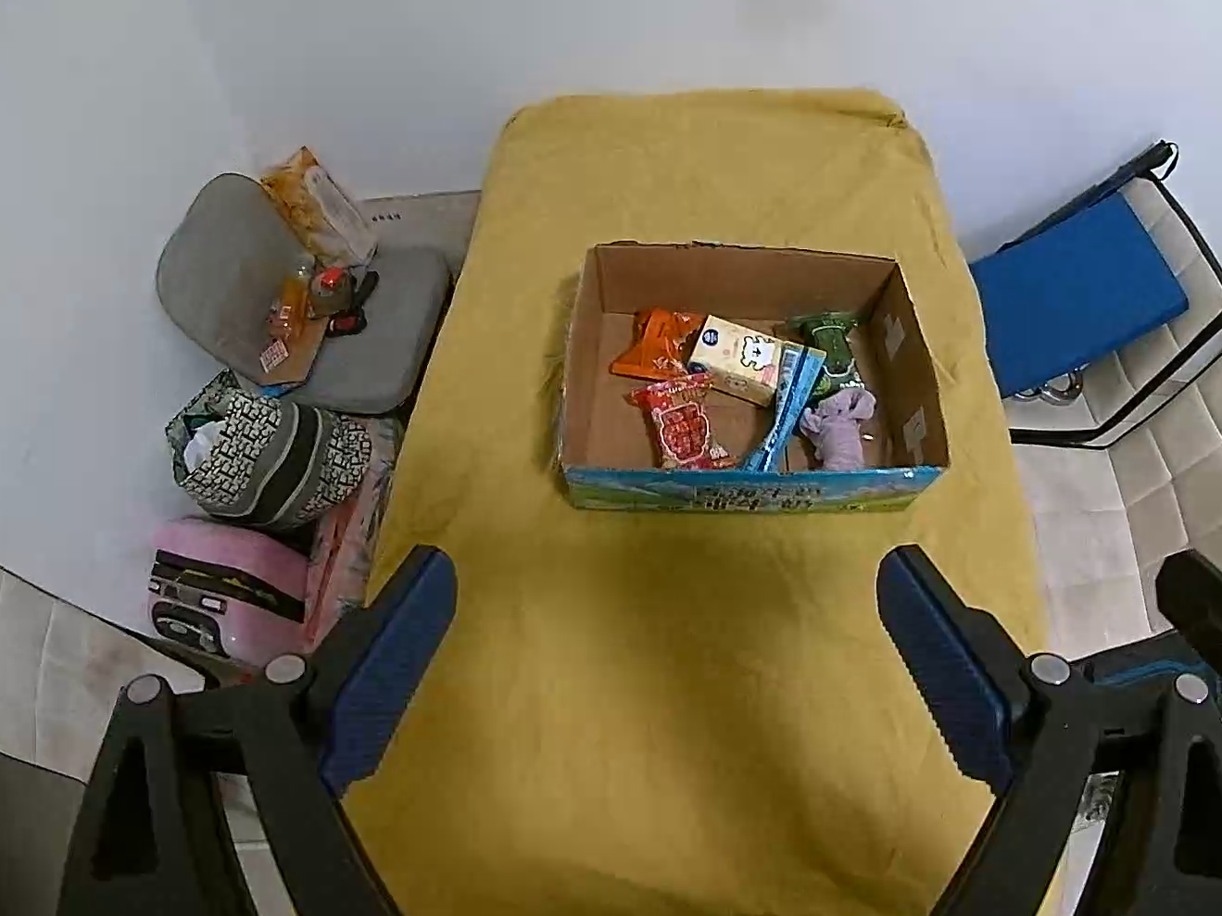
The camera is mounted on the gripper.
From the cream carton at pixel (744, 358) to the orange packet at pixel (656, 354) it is 90 millimeters.
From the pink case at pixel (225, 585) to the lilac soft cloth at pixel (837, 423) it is 933 millimeters.
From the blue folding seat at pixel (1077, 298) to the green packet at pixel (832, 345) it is 673 millimeters.
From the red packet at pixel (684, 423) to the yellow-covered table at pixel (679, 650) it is 214 millimeters.
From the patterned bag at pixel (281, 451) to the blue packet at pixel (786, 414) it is 790 millimeters.
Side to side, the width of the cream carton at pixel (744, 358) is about 92 millimeters.
